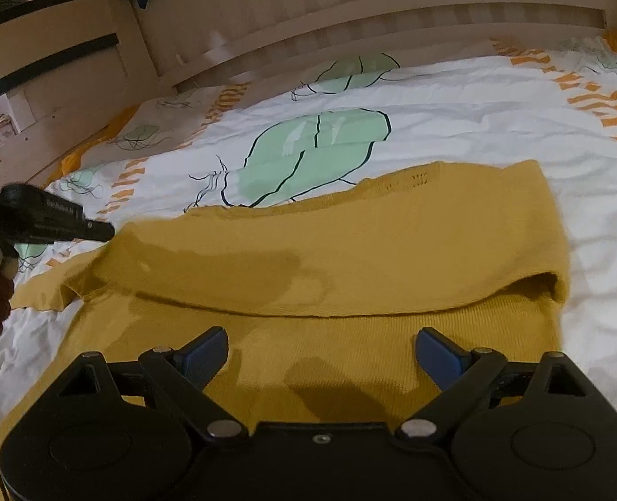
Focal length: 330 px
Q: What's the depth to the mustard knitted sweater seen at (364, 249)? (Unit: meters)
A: About 0.207 meters.
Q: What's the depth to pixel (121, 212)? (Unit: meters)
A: About 0.516 meters.
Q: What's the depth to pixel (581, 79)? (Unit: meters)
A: About 0.315 meters.
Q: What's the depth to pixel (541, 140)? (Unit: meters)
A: About 0.246 meters.
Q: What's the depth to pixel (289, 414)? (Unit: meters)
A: About 0.135 meters.
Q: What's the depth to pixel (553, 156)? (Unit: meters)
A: About 0.225 meters.
